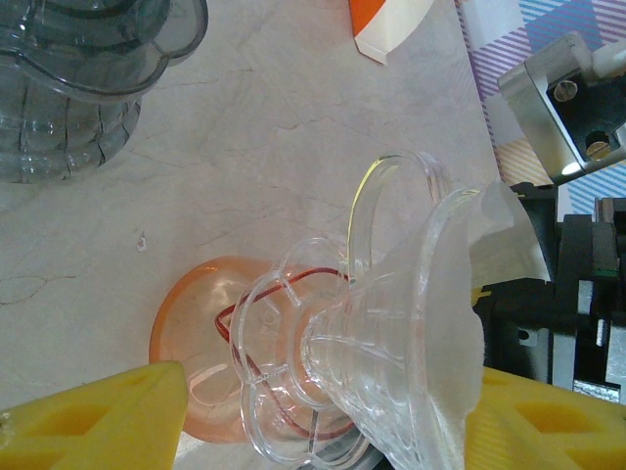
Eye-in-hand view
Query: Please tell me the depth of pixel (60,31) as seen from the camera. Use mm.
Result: 107
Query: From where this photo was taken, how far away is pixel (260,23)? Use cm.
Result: 30.8
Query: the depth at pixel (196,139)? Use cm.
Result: 24.7
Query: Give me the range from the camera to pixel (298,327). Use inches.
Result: 6.3
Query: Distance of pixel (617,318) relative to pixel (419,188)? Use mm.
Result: 348
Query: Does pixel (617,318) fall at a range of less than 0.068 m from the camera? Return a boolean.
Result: False
